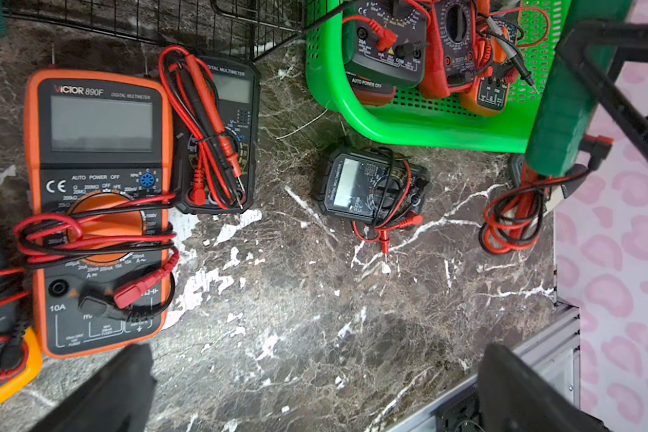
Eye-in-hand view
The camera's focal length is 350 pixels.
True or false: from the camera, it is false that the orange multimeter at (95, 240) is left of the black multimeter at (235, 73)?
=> False
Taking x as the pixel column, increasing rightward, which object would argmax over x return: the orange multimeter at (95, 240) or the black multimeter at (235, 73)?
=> The black multimeter
